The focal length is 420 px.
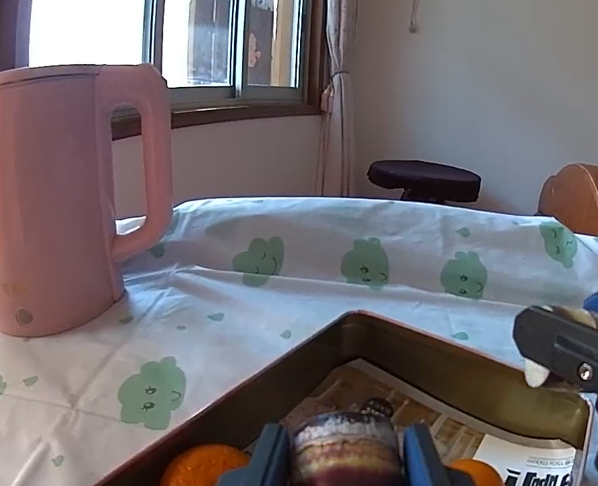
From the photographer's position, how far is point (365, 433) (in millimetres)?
102

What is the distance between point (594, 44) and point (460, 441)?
8.546ft

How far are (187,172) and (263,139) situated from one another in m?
0.52

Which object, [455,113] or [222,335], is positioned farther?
[455,113]

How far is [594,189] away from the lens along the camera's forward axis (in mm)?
1168

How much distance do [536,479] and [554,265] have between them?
0.26 meters

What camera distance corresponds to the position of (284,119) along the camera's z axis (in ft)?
6.64

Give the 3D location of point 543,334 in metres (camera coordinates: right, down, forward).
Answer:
(0.079, 0.027, 0.114)

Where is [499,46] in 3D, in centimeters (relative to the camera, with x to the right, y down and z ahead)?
(111.2, -123.2, 205.1)

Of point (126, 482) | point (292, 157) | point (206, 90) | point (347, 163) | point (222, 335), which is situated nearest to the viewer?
point (126, 482)

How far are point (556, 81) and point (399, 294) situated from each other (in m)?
2.35

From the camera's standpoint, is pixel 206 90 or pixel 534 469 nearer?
pixel 534 469

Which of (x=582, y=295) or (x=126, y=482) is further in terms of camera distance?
(x=582, y=295)

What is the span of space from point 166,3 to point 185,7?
112 millimetres

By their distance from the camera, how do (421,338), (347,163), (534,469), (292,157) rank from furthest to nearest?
(347,163) → (292,157) → (421,338) → (534,469)

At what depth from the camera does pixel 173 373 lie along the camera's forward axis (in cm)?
25.0

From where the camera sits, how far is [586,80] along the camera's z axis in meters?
1.85

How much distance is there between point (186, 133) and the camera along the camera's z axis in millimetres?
1443

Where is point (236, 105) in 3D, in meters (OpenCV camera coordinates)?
(-0.272, -0.598, 1.700)

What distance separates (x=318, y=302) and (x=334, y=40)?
2164 mm

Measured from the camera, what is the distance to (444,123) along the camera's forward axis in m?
2.33

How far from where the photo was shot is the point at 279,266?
0.38m

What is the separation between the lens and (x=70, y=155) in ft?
0.94
